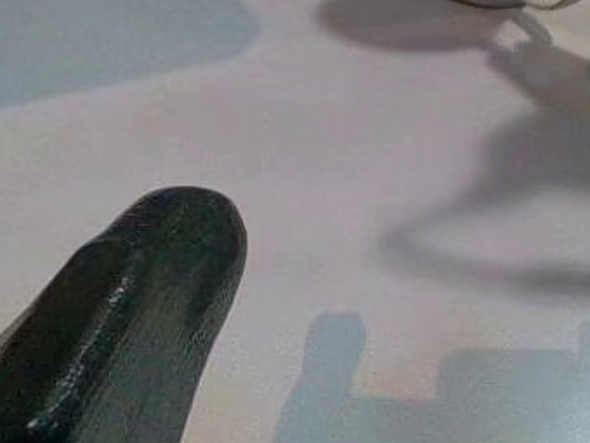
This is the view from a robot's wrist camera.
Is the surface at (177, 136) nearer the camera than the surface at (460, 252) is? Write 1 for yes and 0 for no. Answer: 0
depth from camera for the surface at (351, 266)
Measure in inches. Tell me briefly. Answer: Looks like 9 in.
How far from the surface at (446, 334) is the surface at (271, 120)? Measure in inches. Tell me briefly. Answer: Roughly 5 in in a straight line.
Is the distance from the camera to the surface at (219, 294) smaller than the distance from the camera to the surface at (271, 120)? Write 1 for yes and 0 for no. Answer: 1
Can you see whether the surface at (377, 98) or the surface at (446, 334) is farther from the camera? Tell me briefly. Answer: Looks like the surface at (377, 98).
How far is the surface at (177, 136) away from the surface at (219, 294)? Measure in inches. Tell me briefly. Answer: Looks like 7 in.
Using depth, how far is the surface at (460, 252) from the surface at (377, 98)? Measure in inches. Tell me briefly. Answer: Approximately 4 in.
